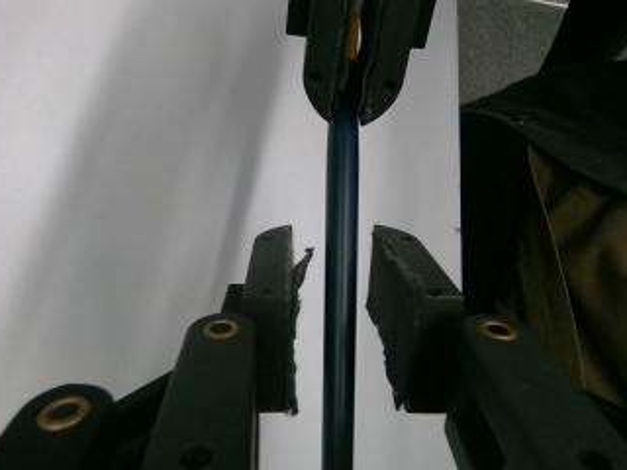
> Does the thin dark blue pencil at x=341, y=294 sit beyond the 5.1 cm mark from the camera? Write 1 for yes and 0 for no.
1
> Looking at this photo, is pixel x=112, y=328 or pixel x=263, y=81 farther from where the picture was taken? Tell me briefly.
It would be pixel x=263, y=81.
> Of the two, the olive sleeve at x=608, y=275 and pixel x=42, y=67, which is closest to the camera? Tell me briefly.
It's pixel x=42, y=67.
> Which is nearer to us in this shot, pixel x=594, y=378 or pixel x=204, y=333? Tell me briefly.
Pixel x=204, y=333 is nearer the lens.
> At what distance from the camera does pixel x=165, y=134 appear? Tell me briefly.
Roughly 21.5 cm.
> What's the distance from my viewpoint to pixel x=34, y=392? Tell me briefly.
The camera is 16.6 cm from pixel x=34, y=392.
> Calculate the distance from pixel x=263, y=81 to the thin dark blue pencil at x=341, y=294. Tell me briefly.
About 17.6 cm.
